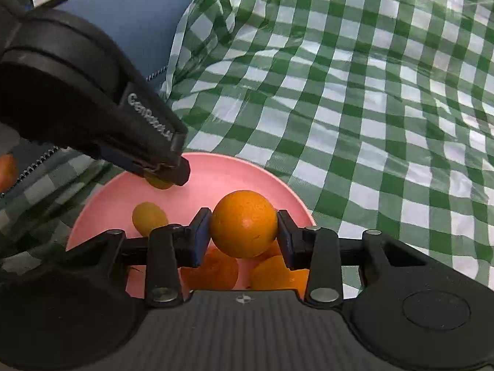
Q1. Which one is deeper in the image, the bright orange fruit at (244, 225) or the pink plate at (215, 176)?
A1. pink plate

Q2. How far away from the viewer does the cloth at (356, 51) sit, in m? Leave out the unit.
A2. 0.434

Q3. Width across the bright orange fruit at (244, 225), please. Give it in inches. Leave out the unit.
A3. 1.2

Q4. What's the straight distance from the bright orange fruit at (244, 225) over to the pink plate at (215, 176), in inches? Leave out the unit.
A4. 5.3

